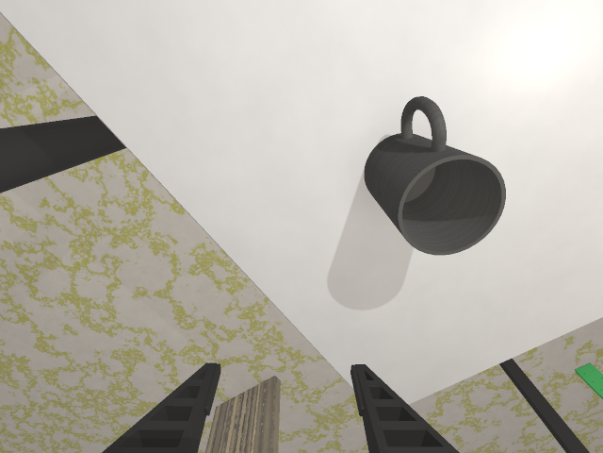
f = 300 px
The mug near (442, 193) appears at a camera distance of 29.7 centimeters.
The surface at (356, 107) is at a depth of 29.3 centimeters.
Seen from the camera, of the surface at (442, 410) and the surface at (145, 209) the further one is the surface at (442, 410).
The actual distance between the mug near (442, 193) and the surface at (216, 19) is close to 26.3 centimeters.
